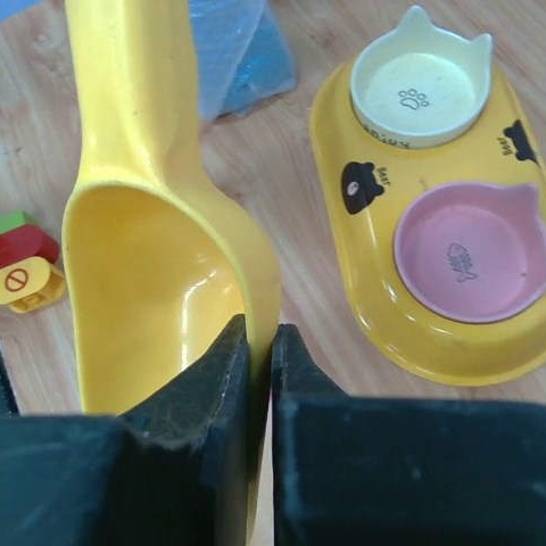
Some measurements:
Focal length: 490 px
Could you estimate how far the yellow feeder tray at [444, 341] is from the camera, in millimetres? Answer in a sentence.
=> The yellow feeder tray at [444, 341] has a depth from the camera of 394 millimetres.
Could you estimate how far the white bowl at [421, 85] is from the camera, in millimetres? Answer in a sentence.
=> The white bowl at [421, 85] has a depth from the camera of 486 millimetres.
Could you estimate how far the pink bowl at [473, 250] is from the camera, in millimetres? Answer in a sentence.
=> The pink bowl at [473, 250] has a depth from the camera of 436 millimetres.
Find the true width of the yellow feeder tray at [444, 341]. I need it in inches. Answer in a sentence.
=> From the image, the width of the yellow feeder tray at [444, 341] is estimated at 7.9 inches.
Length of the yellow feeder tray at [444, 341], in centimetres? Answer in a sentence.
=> Measured along its longest side, the yellow feeder tray at [444, 341] is about 34.3 centimetres.
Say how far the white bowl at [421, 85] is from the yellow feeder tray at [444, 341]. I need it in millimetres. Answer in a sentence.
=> The yellow feeder tray at [444, 341] lies at a distance from the white bowl at [421, 85] of about 259 millimetres.
